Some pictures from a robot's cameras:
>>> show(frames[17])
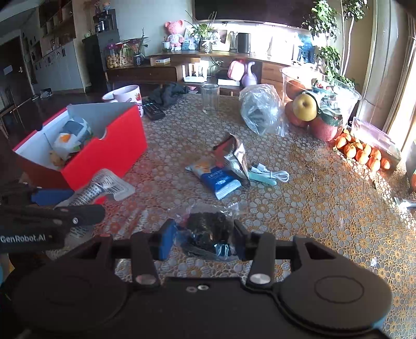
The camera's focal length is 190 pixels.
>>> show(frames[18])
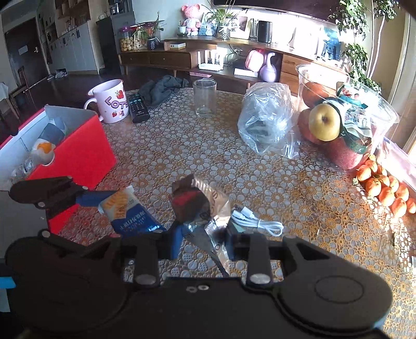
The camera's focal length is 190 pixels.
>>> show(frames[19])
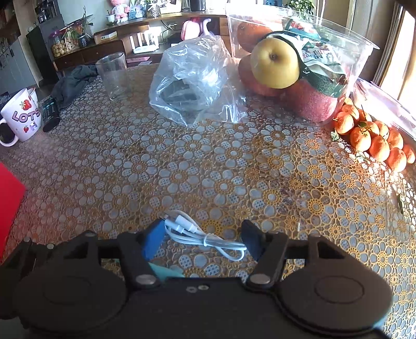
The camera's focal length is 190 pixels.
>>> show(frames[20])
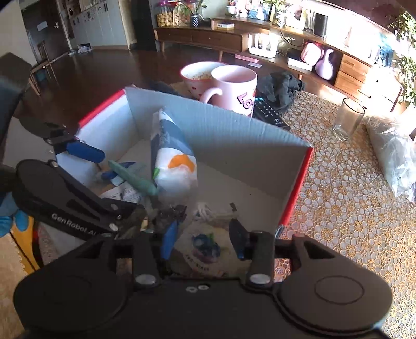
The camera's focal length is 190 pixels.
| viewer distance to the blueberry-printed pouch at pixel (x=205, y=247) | 7 inches |
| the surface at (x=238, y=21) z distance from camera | 50 inches |
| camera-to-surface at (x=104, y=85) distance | 66 inches |
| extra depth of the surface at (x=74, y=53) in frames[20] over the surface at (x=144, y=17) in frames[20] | 59 inches |
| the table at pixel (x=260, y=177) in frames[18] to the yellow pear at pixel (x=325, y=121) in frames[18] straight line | 6 inches |
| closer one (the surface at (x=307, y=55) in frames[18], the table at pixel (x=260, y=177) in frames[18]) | the table at pixel (x=260, y=177) in frames[18] |
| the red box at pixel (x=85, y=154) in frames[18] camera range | 10 inches |
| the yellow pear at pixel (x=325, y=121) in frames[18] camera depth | 11 inches |
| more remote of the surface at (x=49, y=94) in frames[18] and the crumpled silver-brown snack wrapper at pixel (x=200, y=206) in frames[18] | the surface at (x=49, y=94) in frames[18] |
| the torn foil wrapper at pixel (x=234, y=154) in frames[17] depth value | 12 inches |
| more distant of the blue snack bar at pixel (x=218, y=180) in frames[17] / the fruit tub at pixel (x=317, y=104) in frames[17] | the fruit tub |
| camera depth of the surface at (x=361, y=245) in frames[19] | 6 inches |
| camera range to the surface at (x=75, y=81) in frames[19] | 13 inches |
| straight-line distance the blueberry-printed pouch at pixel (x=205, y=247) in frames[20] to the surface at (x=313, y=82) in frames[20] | 69 inches |
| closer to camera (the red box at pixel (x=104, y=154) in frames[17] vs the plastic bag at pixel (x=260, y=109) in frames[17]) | the red box |
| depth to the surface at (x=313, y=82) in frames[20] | 53 inches |
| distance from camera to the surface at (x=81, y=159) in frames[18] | 10 inches |
